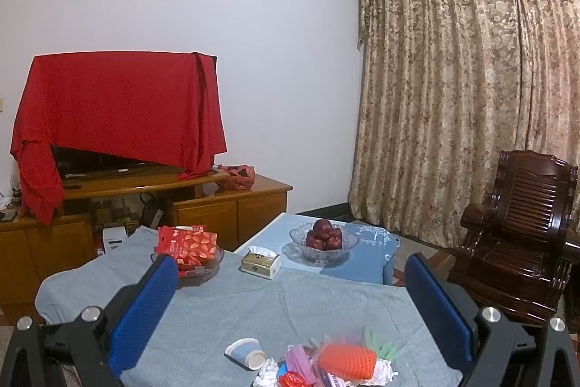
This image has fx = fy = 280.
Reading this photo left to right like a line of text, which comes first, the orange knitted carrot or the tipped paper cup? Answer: the tipped paper cup
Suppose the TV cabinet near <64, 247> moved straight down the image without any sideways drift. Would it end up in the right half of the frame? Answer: no
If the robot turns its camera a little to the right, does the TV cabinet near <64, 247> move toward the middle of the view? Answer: no
